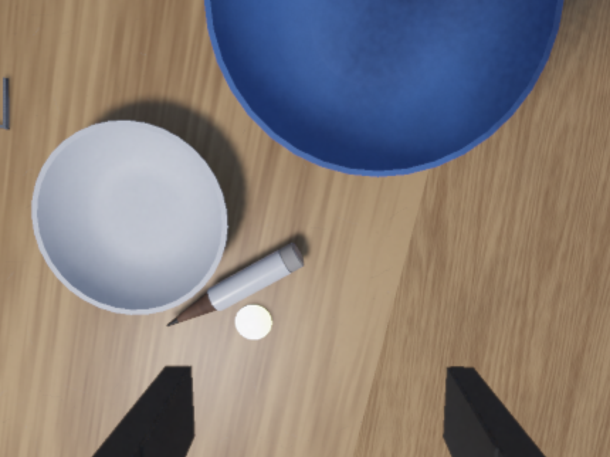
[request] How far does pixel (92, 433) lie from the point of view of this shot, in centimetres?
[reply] 29.7 cm
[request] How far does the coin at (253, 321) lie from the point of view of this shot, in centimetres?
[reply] 27.6 cm
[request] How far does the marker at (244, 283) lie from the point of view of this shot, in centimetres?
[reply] 25.7 cm
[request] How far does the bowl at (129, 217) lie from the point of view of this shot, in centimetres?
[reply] 26.5 cm
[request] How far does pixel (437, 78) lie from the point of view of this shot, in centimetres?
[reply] 24.0 cm
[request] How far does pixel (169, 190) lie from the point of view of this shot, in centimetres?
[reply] 26.1 cm
